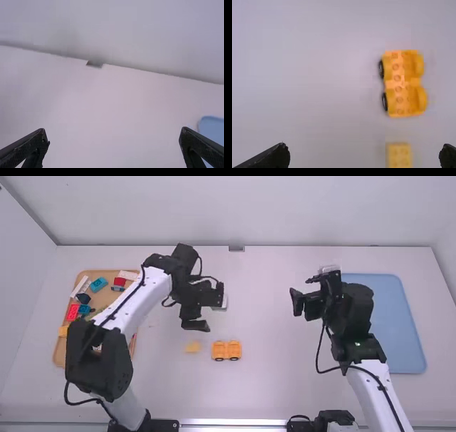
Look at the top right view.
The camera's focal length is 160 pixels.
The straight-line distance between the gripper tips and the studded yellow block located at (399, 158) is 150 millimetres.
